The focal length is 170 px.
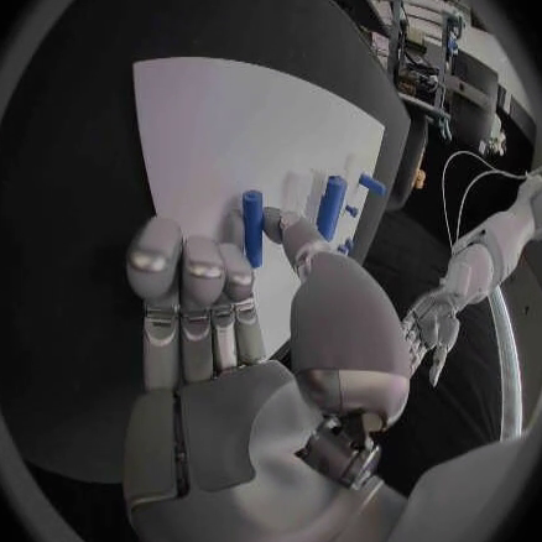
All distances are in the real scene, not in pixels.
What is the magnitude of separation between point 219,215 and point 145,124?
0.069m

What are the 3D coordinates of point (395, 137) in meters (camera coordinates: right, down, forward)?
(0.337, -0.283, 0.318)

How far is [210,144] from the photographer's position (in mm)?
84

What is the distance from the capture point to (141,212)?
0.078 metres

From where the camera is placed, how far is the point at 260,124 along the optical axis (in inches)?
3.84

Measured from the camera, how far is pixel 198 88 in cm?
6.3

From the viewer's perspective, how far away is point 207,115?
0.074m

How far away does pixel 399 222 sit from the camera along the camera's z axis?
205.1cm

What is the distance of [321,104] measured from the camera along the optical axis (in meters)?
0.119

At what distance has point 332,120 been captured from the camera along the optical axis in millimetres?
138

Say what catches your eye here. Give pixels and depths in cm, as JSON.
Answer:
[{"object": "short blue peg", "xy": [253, 227], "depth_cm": 12.2}]

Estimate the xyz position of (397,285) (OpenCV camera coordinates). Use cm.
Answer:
(117.7, 11.1, 128.4)

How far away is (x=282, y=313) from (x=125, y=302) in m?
0.229

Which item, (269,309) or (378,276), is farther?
(378,276)

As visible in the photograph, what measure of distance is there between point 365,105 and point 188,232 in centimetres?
26.1

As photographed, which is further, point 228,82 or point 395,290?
point 395,290

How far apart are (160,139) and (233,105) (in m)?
0.046

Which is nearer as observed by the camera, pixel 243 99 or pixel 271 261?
pixel 243 99
